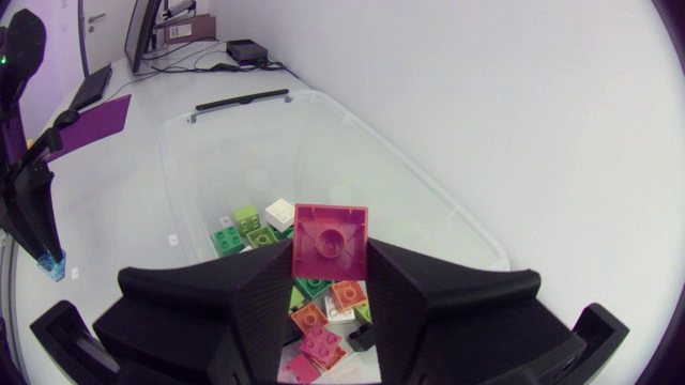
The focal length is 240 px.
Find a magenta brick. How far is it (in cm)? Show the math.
Location: (329, 242)
Opposite edges: (329, 279), (332, 205)
Apparent size = sqrt((332 - 329)^2 + (279 - 205)^2) = 74 px
True size ≈ 3.1 cm
Distance from the camera = focal length * true size / apparent size = 240 * 3.1 / 74 = 10.1 cm
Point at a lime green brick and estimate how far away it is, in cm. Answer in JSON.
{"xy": [246, 215], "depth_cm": 30.3}
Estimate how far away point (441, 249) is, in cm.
18.5
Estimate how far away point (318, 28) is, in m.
0.63
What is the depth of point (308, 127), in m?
0.29
